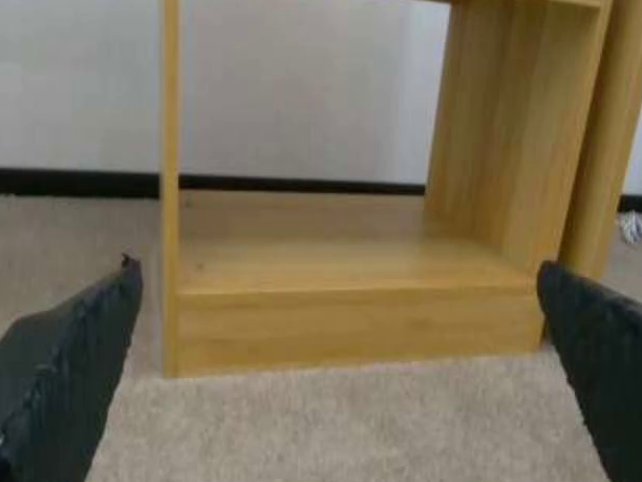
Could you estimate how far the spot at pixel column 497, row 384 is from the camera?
Roughly 75.3 cm.
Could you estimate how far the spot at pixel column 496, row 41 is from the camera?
Roughly 94.3 cm.
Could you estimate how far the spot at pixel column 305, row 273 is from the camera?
Roughly 74.5 cm.
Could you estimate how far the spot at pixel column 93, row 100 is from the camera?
Roughly 119.7 cm.
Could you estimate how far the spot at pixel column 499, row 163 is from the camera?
Roughly 92.3 cm.
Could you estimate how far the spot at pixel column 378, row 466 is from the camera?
Roughly 57.7 cm.
